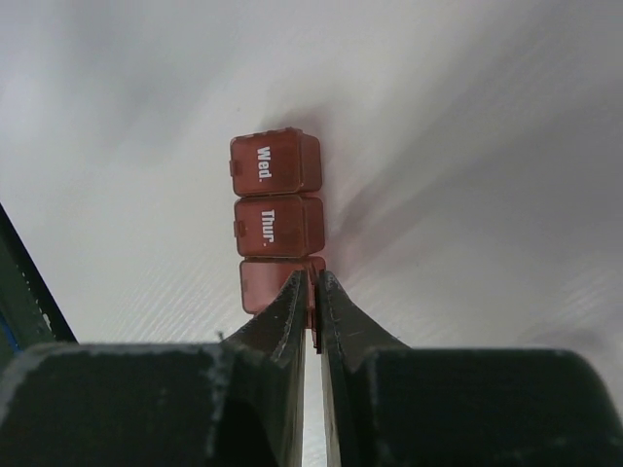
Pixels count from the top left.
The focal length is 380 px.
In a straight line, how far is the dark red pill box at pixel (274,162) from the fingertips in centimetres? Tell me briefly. roughly 5.4 cm
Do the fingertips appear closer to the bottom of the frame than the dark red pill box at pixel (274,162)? yes
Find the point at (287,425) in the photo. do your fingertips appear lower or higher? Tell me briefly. The fingertips are higher in the photo.
